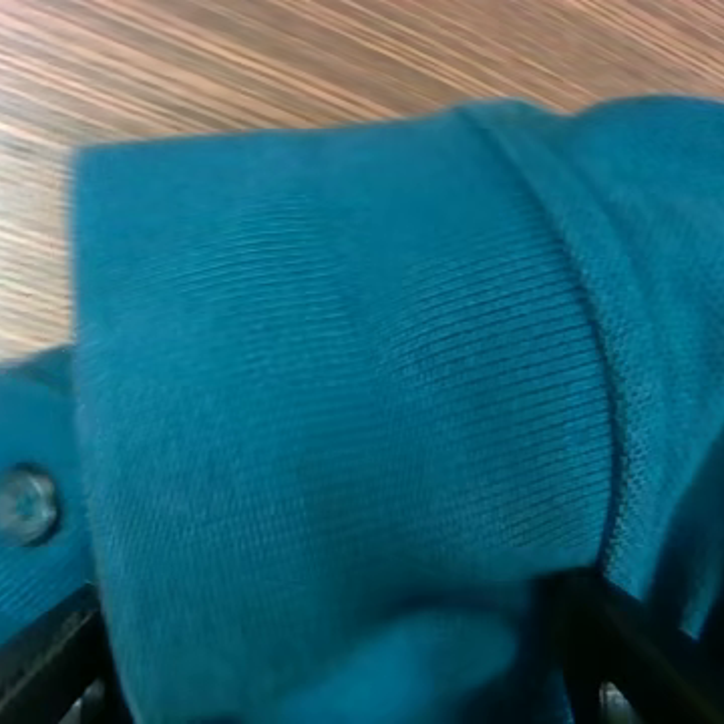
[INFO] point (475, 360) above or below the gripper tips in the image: above
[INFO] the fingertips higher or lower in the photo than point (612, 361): lower
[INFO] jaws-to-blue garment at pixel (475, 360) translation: 1.5 cm right, then 3.5 cm up, then 0.8 cm forward
